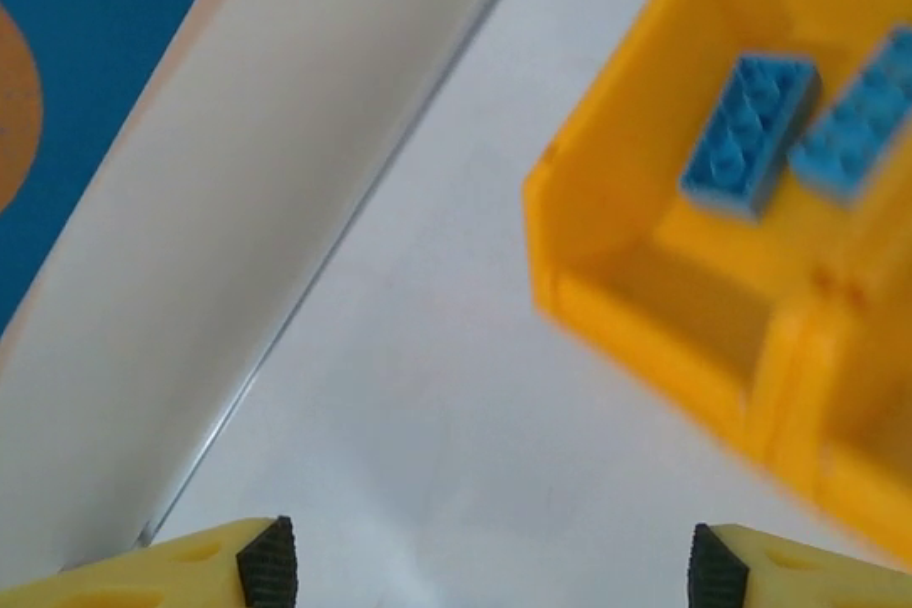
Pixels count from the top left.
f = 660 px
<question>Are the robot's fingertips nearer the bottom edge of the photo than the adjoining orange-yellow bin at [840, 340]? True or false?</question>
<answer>True.</answer>
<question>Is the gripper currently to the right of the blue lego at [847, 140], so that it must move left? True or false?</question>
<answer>False.</answer>
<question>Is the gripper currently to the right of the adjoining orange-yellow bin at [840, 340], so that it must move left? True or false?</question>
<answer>False.</answer>
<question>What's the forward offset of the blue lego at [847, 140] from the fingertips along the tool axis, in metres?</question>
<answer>About 0.175 m.</answer>
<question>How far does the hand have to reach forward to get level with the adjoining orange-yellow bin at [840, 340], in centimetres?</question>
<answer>8.3 cm in the pointing direction.</answer>
